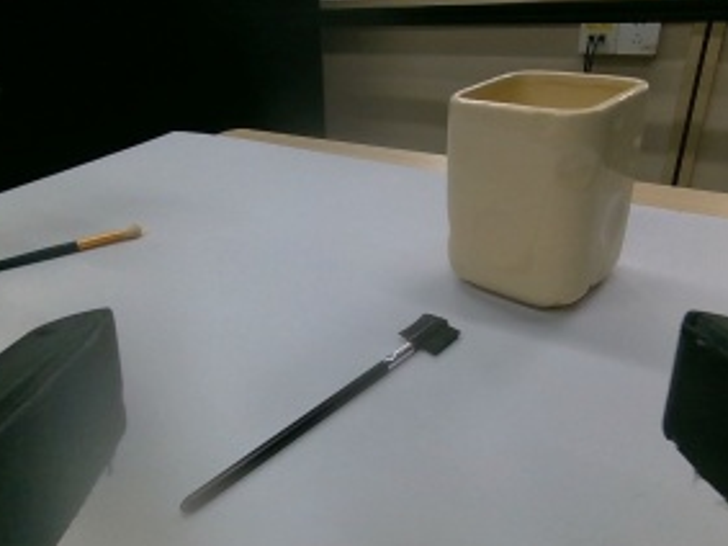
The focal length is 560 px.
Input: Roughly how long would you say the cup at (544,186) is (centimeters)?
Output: 13.8 cm
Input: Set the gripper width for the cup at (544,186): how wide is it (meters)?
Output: 0.097 m
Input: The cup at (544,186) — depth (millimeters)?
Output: 269 mm
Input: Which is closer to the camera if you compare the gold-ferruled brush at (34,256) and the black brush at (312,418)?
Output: the black brush
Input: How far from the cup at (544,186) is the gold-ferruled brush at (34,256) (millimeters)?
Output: 367 mm
